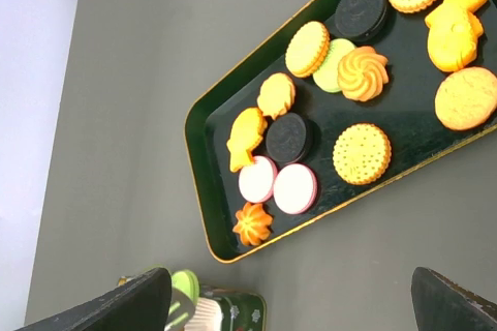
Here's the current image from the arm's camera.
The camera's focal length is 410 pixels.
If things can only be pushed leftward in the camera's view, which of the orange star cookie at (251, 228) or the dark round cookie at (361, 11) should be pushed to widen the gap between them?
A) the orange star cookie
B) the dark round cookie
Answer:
A) the orange star cookie
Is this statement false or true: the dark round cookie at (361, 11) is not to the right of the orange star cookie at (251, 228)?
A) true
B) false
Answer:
B) false
